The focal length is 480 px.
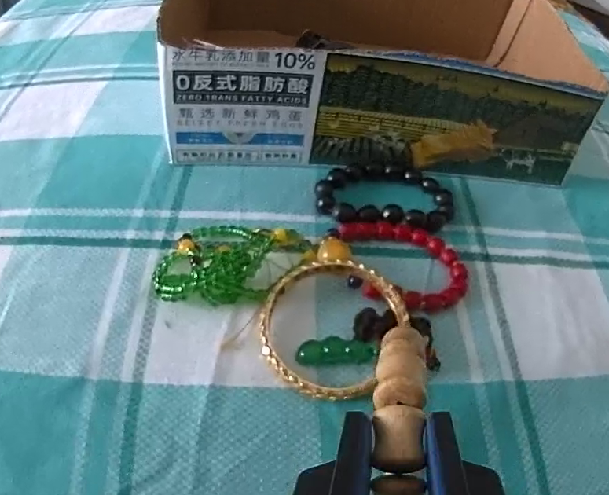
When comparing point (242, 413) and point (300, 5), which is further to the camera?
point (300, 5)

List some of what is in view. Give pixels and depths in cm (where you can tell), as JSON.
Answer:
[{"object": "wooden bead bracelet", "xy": [399, 381]}, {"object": "box", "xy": [383, 97], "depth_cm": 26.4}]

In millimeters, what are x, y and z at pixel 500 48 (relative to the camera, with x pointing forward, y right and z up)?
(422, 182, 202)

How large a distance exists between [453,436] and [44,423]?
0.551 ft

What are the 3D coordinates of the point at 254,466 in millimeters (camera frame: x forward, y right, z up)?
(175, -22, -84)

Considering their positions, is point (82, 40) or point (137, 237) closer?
point (137, 237)

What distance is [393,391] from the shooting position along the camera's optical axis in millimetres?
120

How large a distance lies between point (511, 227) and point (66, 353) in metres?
0.259

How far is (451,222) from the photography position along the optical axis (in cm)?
27.9

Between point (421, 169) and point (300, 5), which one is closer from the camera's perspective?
point (421, 169)

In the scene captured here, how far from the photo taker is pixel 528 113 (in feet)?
0.889

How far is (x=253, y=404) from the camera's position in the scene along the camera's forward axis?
0.193 m

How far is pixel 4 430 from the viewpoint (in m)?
0.171

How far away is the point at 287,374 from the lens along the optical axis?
19.8 cm

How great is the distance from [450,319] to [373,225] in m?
0.066

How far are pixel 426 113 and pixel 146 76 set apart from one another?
0.746 feet

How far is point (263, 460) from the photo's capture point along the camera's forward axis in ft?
0.581

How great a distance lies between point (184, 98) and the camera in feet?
0.845
